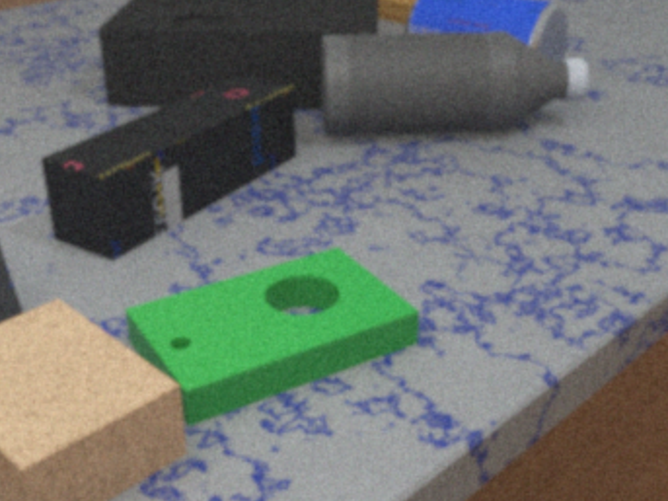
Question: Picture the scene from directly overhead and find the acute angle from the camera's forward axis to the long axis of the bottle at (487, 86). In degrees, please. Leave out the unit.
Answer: 86

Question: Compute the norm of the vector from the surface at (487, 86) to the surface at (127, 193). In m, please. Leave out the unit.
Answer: 0.257

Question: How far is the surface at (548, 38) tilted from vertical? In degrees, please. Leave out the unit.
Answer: 2

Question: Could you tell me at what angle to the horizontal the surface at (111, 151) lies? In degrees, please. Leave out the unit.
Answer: 0

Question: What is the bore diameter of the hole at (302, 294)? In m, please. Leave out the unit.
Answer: 0.035

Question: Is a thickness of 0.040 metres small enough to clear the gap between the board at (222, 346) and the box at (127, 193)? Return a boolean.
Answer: True

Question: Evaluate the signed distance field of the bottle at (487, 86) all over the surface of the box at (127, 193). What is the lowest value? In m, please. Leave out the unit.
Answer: 0.023

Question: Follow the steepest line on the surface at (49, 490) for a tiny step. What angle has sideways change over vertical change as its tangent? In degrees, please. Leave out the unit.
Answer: 0

